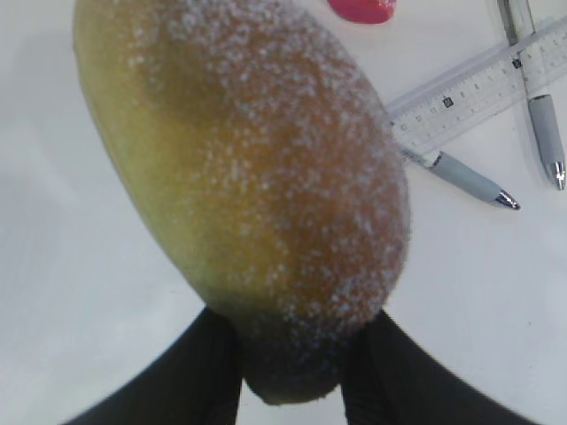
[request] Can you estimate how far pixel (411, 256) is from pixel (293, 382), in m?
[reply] 0.163 metres.
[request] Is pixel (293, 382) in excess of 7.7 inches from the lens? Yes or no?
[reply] No.
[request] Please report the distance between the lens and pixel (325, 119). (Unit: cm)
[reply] 7.7 centimetres.
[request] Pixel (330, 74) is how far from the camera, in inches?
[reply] 3.1 inches.
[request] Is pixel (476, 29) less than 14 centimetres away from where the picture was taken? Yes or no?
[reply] No.
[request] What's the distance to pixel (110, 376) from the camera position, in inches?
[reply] 8.4 inches.
